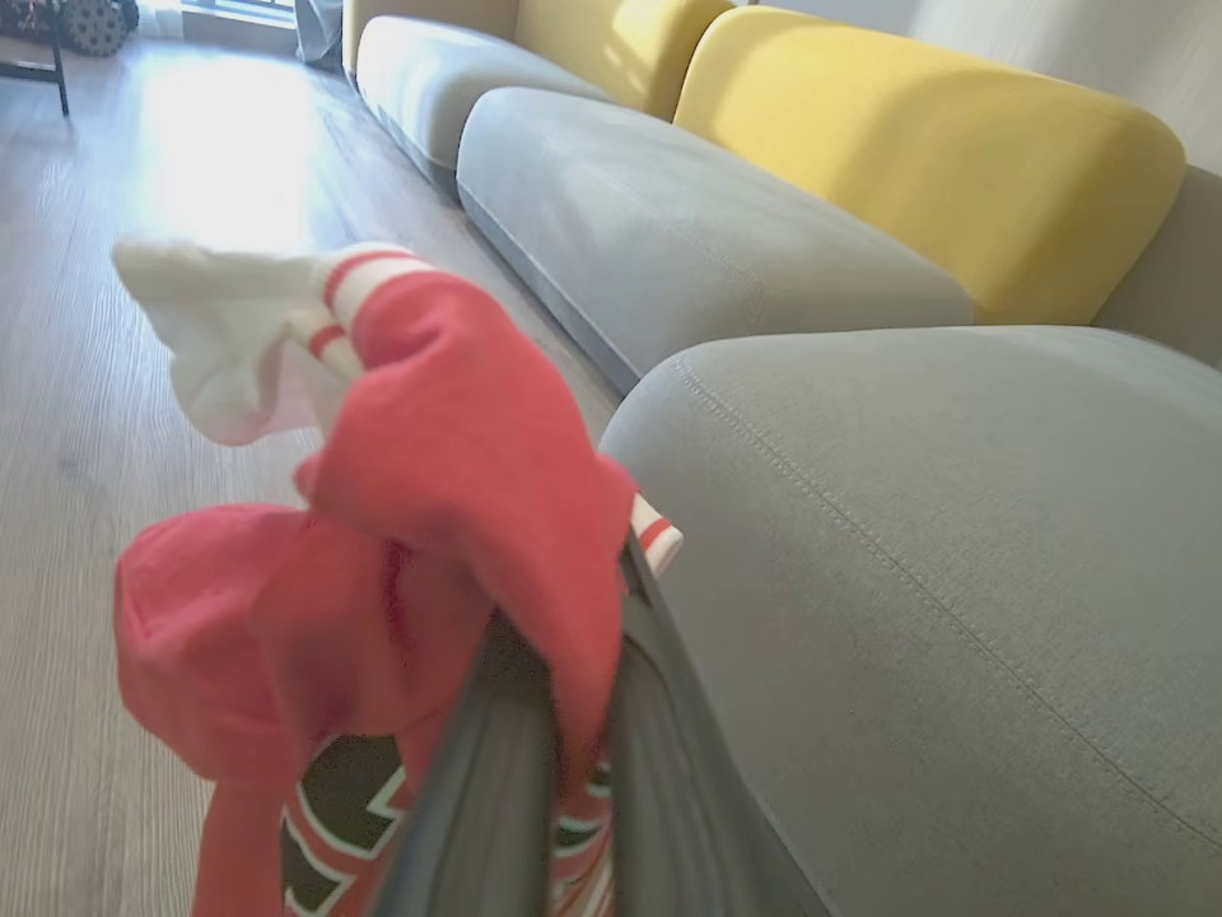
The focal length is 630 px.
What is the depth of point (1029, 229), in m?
1.009
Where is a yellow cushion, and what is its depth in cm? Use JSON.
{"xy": [999, 163], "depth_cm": 103.8}
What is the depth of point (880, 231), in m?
1.216
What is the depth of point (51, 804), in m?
0.452
